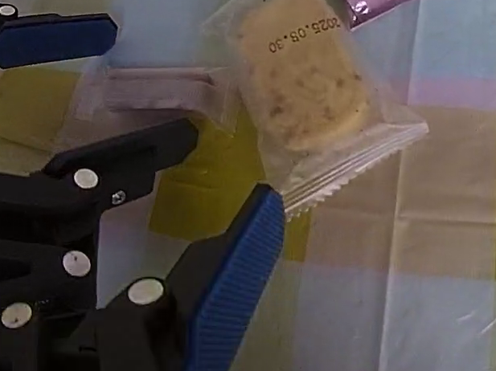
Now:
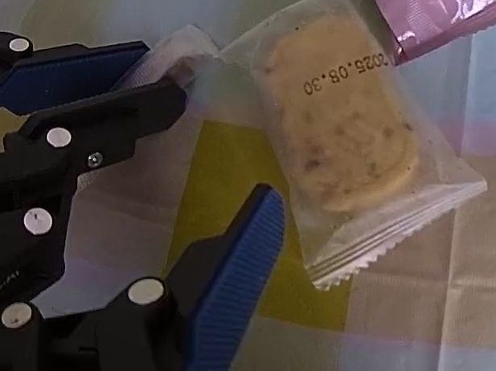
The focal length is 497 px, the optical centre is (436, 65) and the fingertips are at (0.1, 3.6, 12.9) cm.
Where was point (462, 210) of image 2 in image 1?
[408, 151]
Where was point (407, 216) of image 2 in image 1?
[358, 154]
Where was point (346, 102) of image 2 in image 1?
[305, 58]
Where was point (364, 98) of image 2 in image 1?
[320, 54]
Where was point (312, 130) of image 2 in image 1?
[276, 83]
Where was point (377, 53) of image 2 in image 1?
[331, 17]
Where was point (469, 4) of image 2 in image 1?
out of view
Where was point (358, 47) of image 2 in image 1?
[315, 13]
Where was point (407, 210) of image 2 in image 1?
[357, 148]
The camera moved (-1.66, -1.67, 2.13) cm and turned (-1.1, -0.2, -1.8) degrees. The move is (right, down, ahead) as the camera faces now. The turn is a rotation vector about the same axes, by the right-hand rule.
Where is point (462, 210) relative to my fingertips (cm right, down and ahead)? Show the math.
Same point in image 1: (408, 151)
Lens distortion: small
Without the rotation = (408, 151) rotated by (1.1, 0.2, 1.8) degrees = (407, 140)
Disparity in y = 140 − 210 = -70 px
Pixels from centre = 140 − 65 = 75 px
Depth = (focal length × move down − pixels from centre × move ahead) ÷ disparity = (497 × (-1.67) − 75 × 2.13) ÷ (-70) = (-829.99 − 159.75) ÷ (-70) = -989.74 ÷ (-70) = 14.1 cm
Right of the camera ≈ 0.8 cm
Down from the camera ≈ 4.3 cm
Offset = (right, down, depth) − fingertips = (0.8, 4.3, 14.1) − (0.1, 3.6, 12.9) = (0.7, 0.7, 1.2) cm
If I closed now, would that point be between the fingertips? maybe
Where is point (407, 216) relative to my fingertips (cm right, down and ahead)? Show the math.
Same point in image 1: (358, 154)
Lens distortion: small
Without the rotation = (358, 154) rotated by (1.1, 0.2, 1.8) degrees = (357, 142)
Disparity in y = 142 − 216 = -74 px
Pixels from centre = 142 − 65 = 77 px
Depth = (focal length × move down − pixels from centre × move ahead) ÷ disparity = (497 × (-1.67) − 77 × 2.13) ÷ (-74) = (-829.99 − 164.01) ÷ (-74) = -994 ÷ (-74) = 13.4 cm
Right of the camera = (x − centre x) × depth ÷ focal length = (407 − 436) × 13.4 ÷ 497 = -0.8 cm
Down from the camera = (y − centre y) × depth ÷ focal length = (216 − 65) × 13.4 ÷ 497 = 4.1 cm
Offset = (right, down, depth) − fingertips = (-0.8, 4.1, 13.4) − (0.1, 3.6, 12.9) = (-0.9, 0.5, 0.5) cm
If I closed now, would that point be between the fingertips? yes
